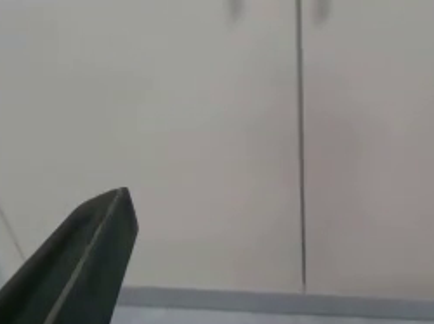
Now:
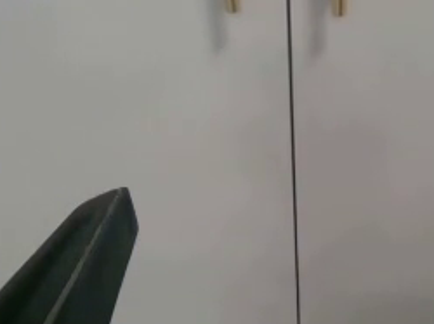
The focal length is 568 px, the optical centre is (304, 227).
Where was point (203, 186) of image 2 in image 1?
[219, 144]
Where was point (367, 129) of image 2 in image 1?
[366, 89]
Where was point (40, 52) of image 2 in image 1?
[77, 19]
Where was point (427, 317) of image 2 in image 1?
[422, 273]
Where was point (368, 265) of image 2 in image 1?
[368, 221]
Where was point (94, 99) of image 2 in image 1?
[123, 63]
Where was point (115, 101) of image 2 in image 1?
[142, 64]
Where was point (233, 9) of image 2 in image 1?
out of view
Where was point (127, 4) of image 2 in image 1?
out of view
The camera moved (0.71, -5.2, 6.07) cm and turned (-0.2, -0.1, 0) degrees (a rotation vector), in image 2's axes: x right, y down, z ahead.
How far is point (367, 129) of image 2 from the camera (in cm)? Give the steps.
In image 1: (366, 89)
Lens distortion: small
Corrected for the turn = (366, 89) rotated by (0.2, 0.1, 0) degrees = (367, 87)
Shift in y = 87 - 129 = -42 px
Pixels from centre = 87 - 227 = -140 px
Depth = (focal length * move down - pixels from centre * move ahead) / shift = (568 * (-5.2) - (-140) * 6.07) / (-42) = (-2953.6 - (-849.8)) / (-42) = -2103.8 / (-42) = 50.1 cm
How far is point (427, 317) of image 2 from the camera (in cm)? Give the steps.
In image 1: (422, 273)
Lens distortion: small
Corrected for the turn = (422, 273) rotated by (0.2, 0.1, 0) degrees = (423, 271)
Shift in y = 271 - 317 = -46 px
Pixels from centre = 271 - 227 = 44 px
Depth = (focal length * move down - pixels from centre * move ahead) / shift = (568 * (-5.2) - 44 * 6.07) / (-46) = (-2953.6 - 267.08) / (-46) = -3220.68 / (-46) = 70.0 cm
